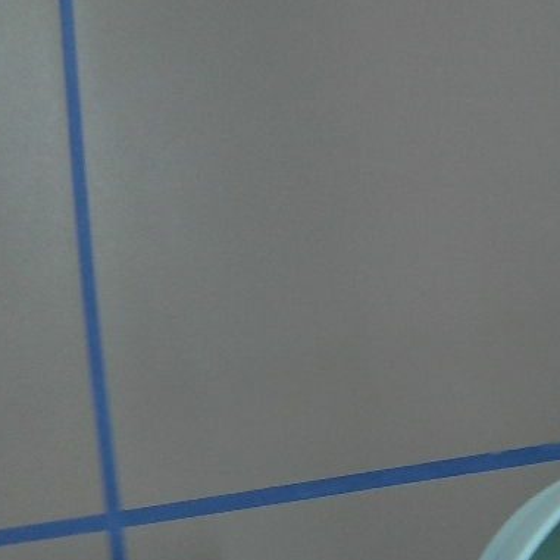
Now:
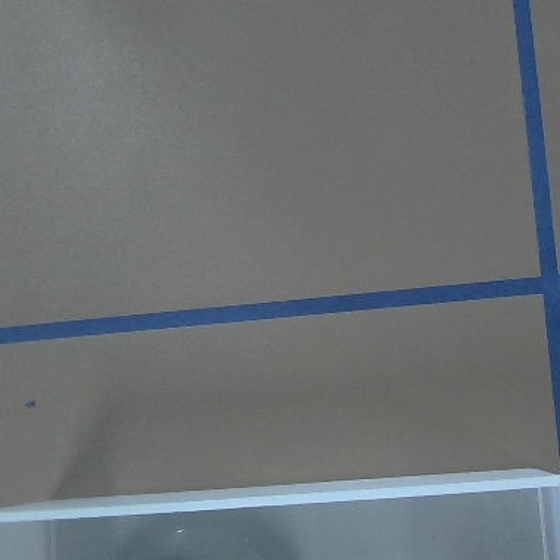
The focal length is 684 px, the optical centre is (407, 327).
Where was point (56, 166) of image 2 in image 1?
out of view
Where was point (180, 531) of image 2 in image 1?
out of view
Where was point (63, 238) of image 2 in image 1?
out of view
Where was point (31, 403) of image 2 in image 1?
out of view
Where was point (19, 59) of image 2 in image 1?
out of view
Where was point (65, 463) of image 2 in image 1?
out of view
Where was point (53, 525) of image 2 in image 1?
out of view
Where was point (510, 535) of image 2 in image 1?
out of view
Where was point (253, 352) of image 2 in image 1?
out of view
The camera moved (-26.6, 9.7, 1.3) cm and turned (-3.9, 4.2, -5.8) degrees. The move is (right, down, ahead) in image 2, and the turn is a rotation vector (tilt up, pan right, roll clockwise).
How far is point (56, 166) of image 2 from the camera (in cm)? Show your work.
In image 1: out of view, so can't triangulate
Depth by eye ≈ 42.9 cm
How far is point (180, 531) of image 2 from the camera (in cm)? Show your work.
In image 1: out of view, so can't triangulate
Depth by eye ≈ 40.3 cm
